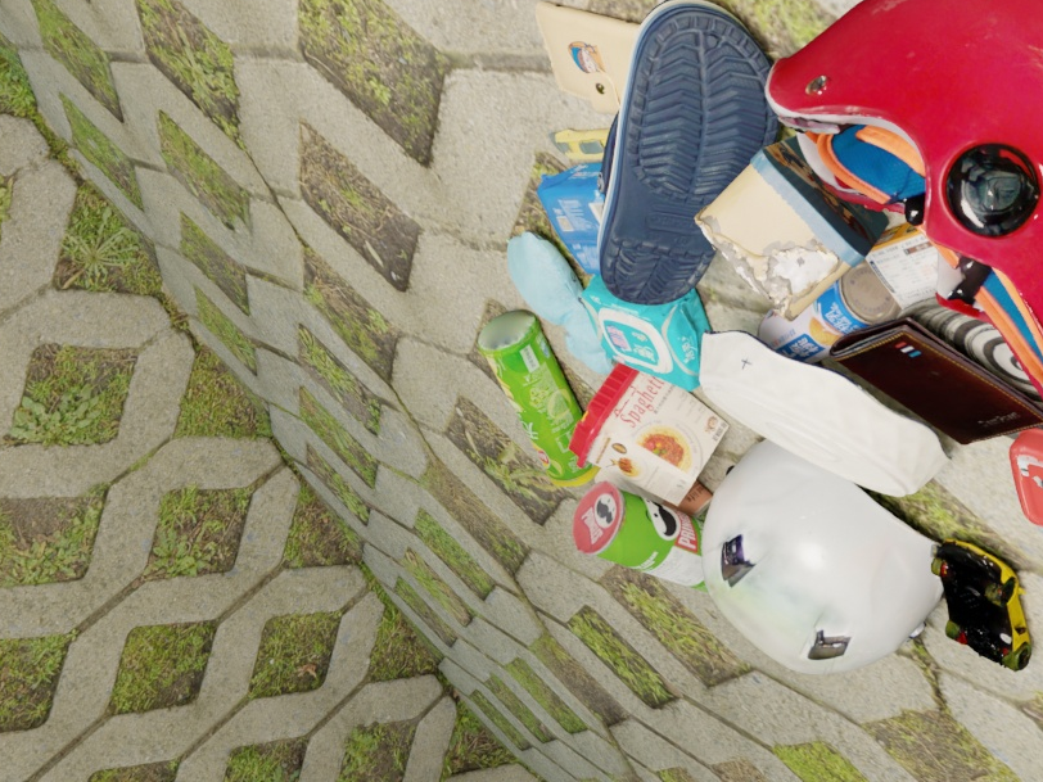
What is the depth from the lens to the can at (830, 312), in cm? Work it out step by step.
Edge pixels: (773, 350), (886, 285)
Physical size across the line of sight ~ 9.5 cm
Size in the image = sqrt((886 - 773)**2 + (350 - 285)**2) = 130 px
Focal length ~ 1180 px
Depth = focal length * physical size / size in the image = 1180 * 9.5 / 130 = 86.2 cm
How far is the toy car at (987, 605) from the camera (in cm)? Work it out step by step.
Edge pixels: (969, 542), (996, 663)
Physical size across the line of sight ~ 10.2 cm
Size in the image = sqrt((996 - 969)**2 + (663 - 542)**2) = 124 px
Depth = focal length * physical size / size in the image = 1180 * 10.2 / 124 = 97.1 cm
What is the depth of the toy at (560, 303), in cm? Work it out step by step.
Edge pixels: (517, 234), (606, 375)
Physical size across the line of sight ~ 16.4 cm
Size in the image = sqrt((606 - 517)**2 + (375 - 234)**2) = 167 px
Depth = focal length * physical size / size in the image = 1180 * 16.4 / 167 = 115.9 cm
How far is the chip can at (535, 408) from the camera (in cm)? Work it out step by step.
Edge pixels: (499, 314), (583, 484)
Physical size across the line of sight ~ 21.4 cm
Size in the image = sqrt((583 - 499)**2 + (484 - 314)**2) = 190 px
Depth = focal length * physical size / size in the image = 1180 * 21.4 / 190 = 132.9 cm
